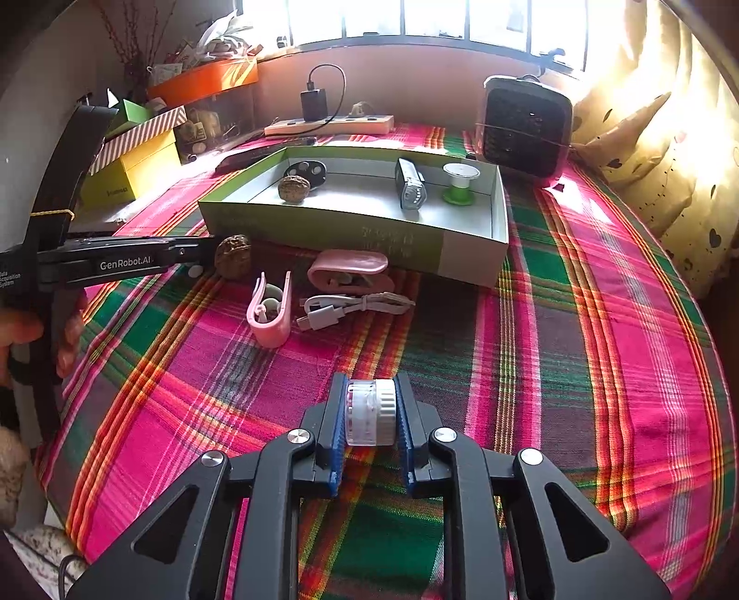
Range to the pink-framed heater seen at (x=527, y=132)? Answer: about 23.8 centimeters
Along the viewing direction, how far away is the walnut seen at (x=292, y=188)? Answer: about 23.7 centimeters
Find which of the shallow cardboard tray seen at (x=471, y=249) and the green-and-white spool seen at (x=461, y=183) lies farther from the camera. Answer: the green-and-white spool
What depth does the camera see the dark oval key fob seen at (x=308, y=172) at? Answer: about 26.4 centimeters
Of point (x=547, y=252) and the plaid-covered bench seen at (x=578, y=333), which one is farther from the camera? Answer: point (x=547, y=252)
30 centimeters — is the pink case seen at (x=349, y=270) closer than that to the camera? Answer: yes
